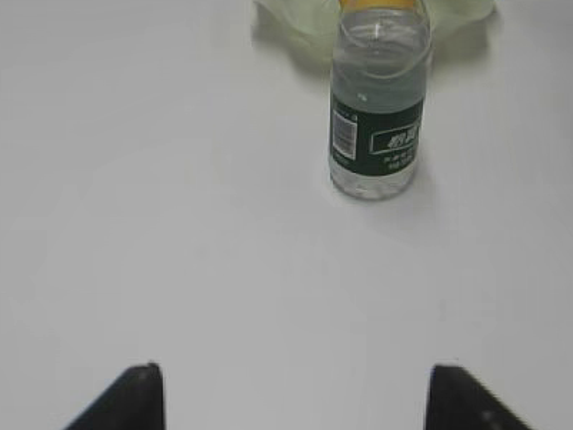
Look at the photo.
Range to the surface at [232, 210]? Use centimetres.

47.0cm or so.

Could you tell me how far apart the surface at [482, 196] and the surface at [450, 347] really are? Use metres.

approx 0.123m

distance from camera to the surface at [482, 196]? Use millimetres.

I'd estimate 472mm.

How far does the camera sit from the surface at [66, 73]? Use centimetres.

The depth is 58.0cm.

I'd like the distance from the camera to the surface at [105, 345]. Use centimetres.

Roughly 40.2cm from the viewpoint.

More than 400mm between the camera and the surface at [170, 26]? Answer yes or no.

yes

